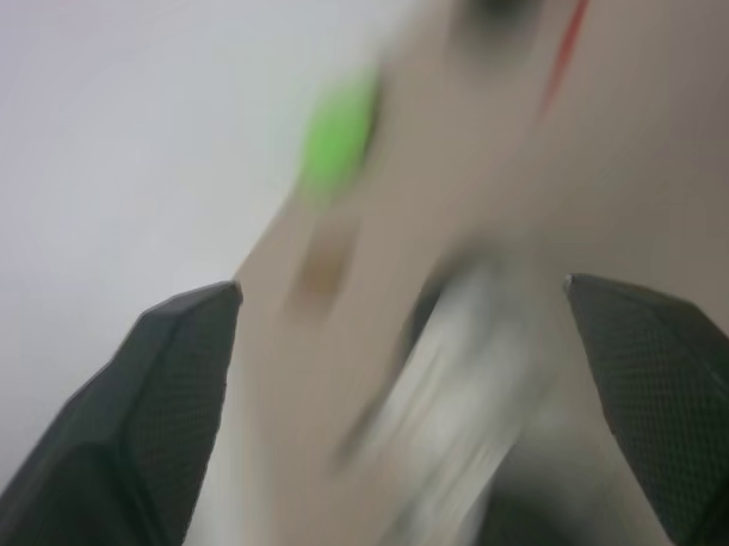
Input: What is the distance between the camera and the spot at pixel (726, 490)? [mm] Just the number.
Output: 60
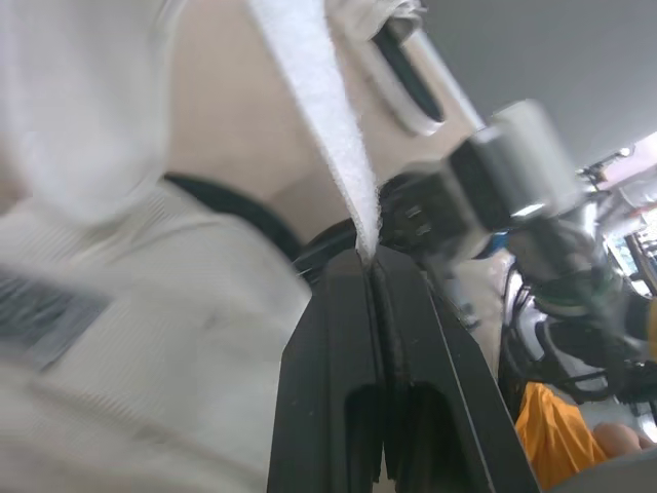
Input: What is the distance between the camera and the spot at pixel (20, 216)? [mm] Just the number.
Output: 119
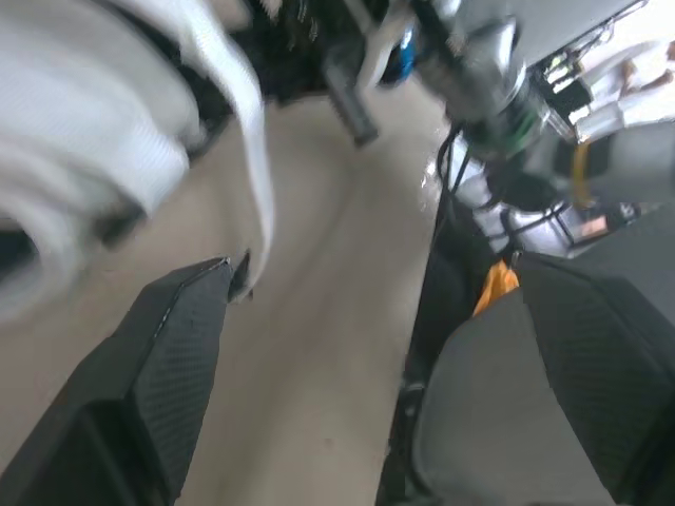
Input: What is the distance between the camera and the spot at pixel (37, 211)? [mm] Just the number.
Output: 92
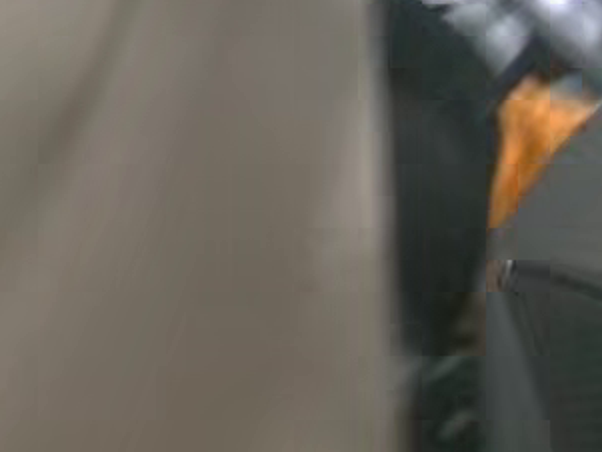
Input: What is the distance between the camera and the spot at pixel (577, 287)? [mm] Just the number.
Output: 93
